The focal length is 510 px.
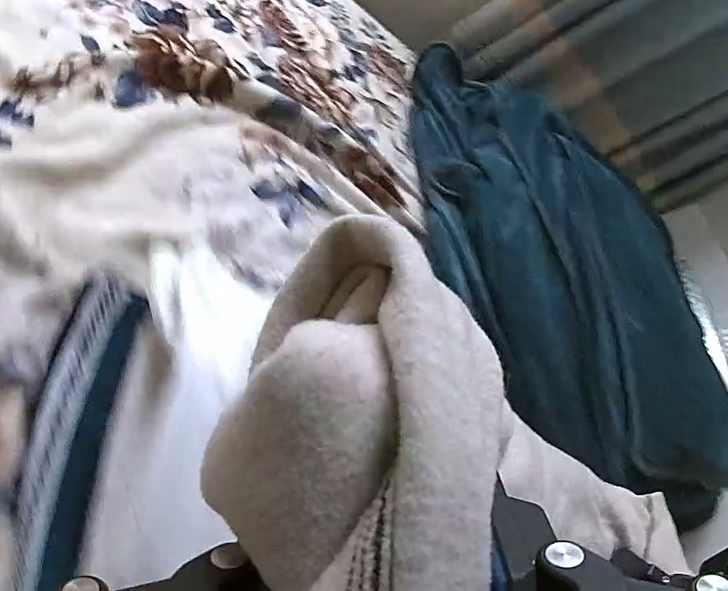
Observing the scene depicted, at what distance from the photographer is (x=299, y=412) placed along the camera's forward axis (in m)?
0.077

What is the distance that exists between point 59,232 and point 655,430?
0.706 m

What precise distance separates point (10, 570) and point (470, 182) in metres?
0.733

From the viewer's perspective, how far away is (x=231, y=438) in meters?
0.082

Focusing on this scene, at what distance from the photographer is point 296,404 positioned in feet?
0.253

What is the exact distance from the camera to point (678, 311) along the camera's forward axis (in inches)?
29.22

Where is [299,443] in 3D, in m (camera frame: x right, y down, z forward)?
(-0.010, 0.023, 0.076)

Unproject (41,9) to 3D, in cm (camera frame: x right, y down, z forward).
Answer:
(-33.0, -29.1, 37.3)

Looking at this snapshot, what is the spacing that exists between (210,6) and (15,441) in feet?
1.878

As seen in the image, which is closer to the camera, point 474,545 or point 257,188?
point 474,545

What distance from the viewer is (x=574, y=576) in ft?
0.218

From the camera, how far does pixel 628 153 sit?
1.302 m

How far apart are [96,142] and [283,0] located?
49.8 centimetres

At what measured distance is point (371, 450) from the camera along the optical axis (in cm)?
7.6

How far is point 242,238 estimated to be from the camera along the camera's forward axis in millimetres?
478

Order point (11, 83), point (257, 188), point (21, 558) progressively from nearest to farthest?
point (21, 558)
point (11, 83)
point (257, 188)

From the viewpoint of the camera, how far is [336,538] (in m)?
0.072

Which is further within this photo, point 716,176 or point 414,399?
point 716,176

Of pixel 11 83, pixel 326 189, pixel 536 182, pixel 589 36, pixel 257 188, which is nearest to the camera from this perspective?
pixel 11 83

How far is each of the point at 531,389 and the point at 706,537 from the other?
77.5cm

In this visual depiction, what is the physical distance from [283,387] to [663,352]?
74.2 centimetres

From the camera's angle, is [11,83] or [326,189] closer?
[11,83]

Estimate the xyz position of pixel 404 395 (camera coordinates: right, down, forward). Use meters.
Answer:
(0.006, 0.016, 0.080)
